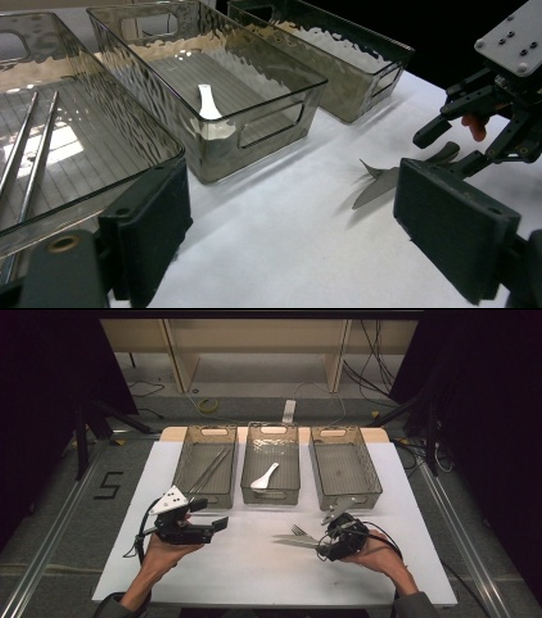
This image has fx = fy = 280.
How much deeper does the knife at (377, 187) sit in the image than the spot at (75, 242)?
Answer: 21.9 cm, approximately.
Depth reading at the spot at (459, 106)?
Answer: Depth: 29.2 cm.
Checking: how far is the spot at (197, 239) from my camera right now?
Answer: About 22.2 cm.
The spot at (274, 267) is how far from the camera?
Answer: Looks like 21.6 cm.
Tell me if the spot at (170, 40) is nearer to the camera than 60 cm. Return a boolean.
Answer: True
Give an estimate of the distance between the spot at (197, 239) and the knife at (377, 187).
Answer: Roughly 17.9 cm.
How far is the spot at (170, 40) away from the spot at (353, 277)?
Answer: About 39.8 cm, straight-line.
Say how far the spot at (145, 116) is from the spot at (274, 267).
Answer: They're about 15.3 cm apart.
